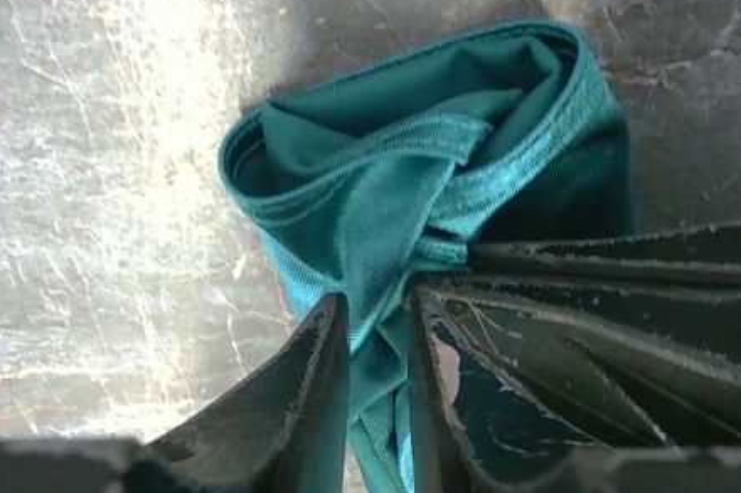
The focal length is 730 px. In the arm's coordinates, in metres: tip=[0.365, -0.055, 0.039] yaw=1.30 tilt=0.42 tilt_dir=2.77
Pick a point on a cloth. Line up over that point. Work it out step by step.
Cloth: at (445, 150)
Spot straight below the gripper: (375, 304)
Gap right in the image ≈ 0.012 m
Gap up in the image ≈ 0.035 m
Image right, in the arm's axes = (cos(yaw), sin(yaw)) = (cos(1.30), sin(1.30)) = (0.267, 0.964)
Image up, in the arm's axes = (-sin(yaw), cos(yaw)) = (-0.964, 0.267)
Move = gap right × image right + gap up × image up = 0.012 × (0.267, 0.964) + 0.035 × (-0.964, 0.267) = (-0.031, 0.021) m
Goal = tip + move = (0.365, -0.055) + (-0.031, 0.021) = (0.334, -0.034) m
Length of the move = √((-0.031)² + 0.021²) = 0.037 m
Lined up before moving (within 0.02 m)? 0.037 ≥ 0.02, so no
